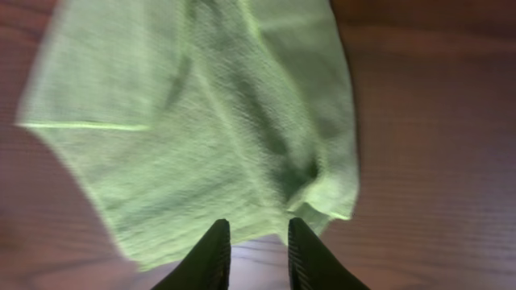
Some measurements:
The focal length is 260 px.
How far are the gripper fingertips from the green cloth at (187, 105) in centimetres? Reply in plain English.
I estimate 12.5cm.

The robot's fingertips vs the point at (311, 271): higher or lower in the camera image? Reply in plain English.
The robot's fingertips are higher in the camera image.

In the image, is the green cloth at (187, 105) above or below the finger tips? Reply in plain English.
The green cloth at (187, 105) appears above the finger tips in the image.

